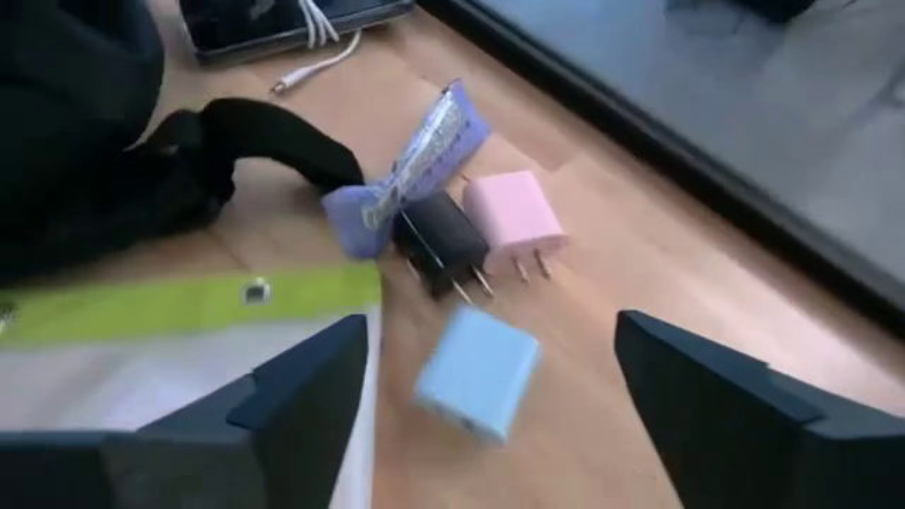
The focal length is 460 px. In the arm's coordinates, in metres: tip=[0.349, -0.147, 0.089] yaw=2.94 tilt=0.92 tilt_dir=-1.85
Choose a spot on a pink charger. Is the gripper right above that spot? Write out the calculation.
Pink charger: pixel (516, 218)
Spot straight below the gripper: (458, 413)
Error right in the image ≈ 0.028 m
Error up in the image ≈ 0.092 m
Image right, in the arm's axes = (cos(yaw), sin(yaw)) = (cos(2.94), sin(2.94)) = (-0.980, 0.200)
Image up, in the arm's axes = (-sin(yaw), cos(yaw)) = (-0.200, -0.980)
Move = error right · image right + error up · image up = 0.028 · (-0.980, 0.200) + 0.092 · (-0.200, -0.980) = (-0.046, -0.085) m
Goal = tip + move = (0.349, -0.147) + (-0.046, -0.085) = (0.303, -0.232) m
Length of the move = √((-0.046)² + (-0.085)²) = 0.097 m
Lined up (within 0.02 m)? 0.097 ≥ 0.02, so no
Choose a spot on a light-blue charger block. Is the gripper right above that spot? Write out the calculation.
Light-blue charger block: pixel (481, 373)
Spot straight below the gripper: (458, 413)
Error right in the image ≈ 0.010 m
Error up in the image ≈ 0.015 m
Image right, in the arm's axes = (cos(yaw), sin(yaw)) = (cos(2.94), sin(2.94)) = (-0.980, 0.200)
Image up, in the arm's axes = (-sin(yaw), cos(yaw)) = (-0.200, -0.980)
Move = error right · image right + error up · image up = 0.010 · (-0.980, 0.200) + 0.015 · (-0.200, -0.980) = (-0.013, -0.013) m
Goal = tip + move = (0.349, -0.147) + (-0.013, -0.013) = (0.336, -0.160) m
Length of the move = √((-0.013)² + (-0.013)²) = 0.018 m
Lined up (within 0.02 m)? 0.018 < 0.02, so yes
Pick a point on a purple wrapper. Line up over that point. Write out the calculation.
Purple wrapper: pixel (417, 157)
Spot straight below the gripper: (458, 413)
Error right in the image ≈ -0.022 m
Error up in the image ≈ 0.127 m
Image right, in the arm's axes = (cos(yaw), sin(yaw)) = (cos(2.94), sin(2.94)) = (-0.980, 0.200)
Image up, in the arm's axes = (-sin(yaw), cos(yaw)) = (-0.200, -0.980)
Move = error right · image right + error up · image up = -0.022 · (-0.980, 0.200) + 0.127 · (-0.200, -0.980) = (-0.004, -0.129) m
Goal = tip + move = (0.349, -0.147) + (-0.004, -0.129) = (0.345, -0.276) m
Length of the move = √((-0.004)² + (-0.129)²) = 0.129 m
Lined up before moving (within 0.02 m)? 0.129 ≥ 0.02, so no
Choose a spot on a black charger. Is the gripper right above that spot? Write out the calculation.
Black charger: pixel (446, 246)
Spot straight below the gripper: (458, 413)
Error right in the image ≈ -0.007 m
Error up in the image ≈ 0.073 m
Image right, in the arm's axes = (cos(yaw), sin(yaw)) = (cos(2.94), sin(2.94)) = (-0.980, 0.200)
Image up, in the arm's axes = (-sin(yaw), cos(yaw)) = (-0.200, -0.980)
Move = error right · image right + error up · image up = -0.007 · (-0.980, 0.200) + 0.073 · (-0.200, -0.980) = (-0.008, -0.073) m
Goal = tip + move = (0.349, -0.147) + (-0.008, -0.073) = (0.341, -0.220) m
Length of the move = √((-0.008)² + (-0.073)²) = 0.073 m
Lined up (within 0.02 m)? 0.073 ≥ 0.02, so no
